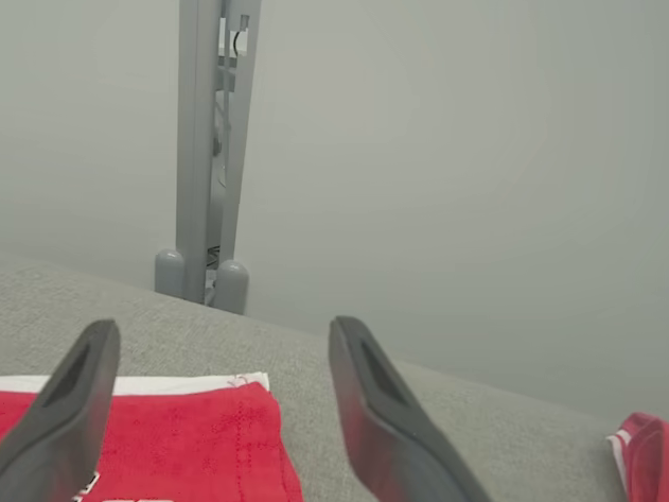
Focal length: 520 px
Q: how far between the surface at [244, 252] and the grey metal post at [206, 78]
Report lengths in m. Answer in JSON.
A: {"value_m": 0.194}
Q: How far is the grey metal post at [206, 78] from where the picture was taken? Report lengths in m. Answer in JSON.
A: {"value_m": 0.511}
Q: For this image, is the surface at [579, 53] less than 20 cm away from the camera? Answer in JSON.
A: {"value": false}
